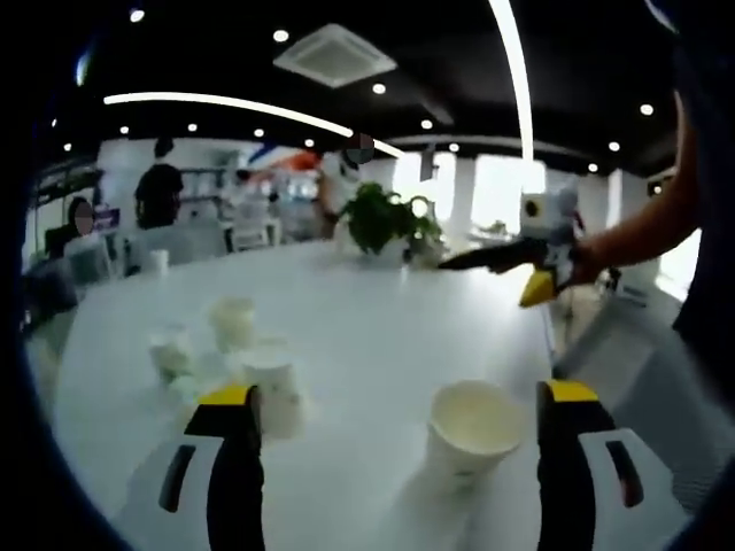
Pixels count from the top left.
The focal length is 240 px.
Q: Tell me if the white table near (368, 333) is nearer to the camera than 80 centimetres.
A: yep
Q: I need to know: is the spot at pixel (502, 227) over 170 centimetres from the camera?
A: yep
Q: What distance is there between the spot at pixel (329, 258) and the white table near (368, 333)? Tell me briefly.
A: The spot at pixel (329, 258) and the white table near (368, 333) are 62.1 centimetres apart.
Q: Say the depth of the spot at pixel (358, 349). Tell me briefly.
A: The camera sees the spot at pixel (358, 349) at a depth of 36.8 centimetres.
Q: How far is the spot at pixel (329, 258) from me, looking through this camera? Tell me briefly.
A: The depth of the spot at pixel (329, 258) is 97.4 centimetres.
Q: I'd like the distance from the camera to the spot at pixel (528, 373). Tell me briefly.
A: The spot at pixel (528, 373) appears at a camera distance of 31.8 centimetres.
